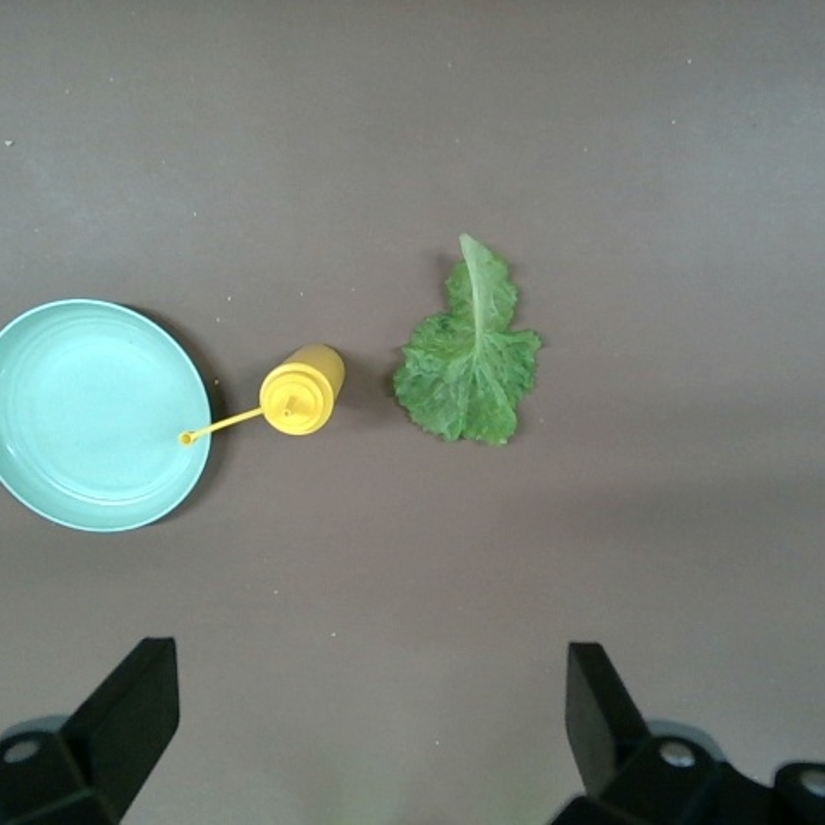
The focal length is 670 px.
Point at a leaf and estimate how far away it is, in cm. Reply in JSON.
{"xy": [464, 373], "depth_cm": 54.9}
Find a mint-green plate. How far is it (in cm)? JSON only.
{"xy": [86, 394], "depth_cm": 56.7}
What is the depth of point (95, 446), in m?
0.575
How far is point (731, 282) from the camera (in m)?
0.552
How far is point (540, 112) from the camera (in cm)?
52.5
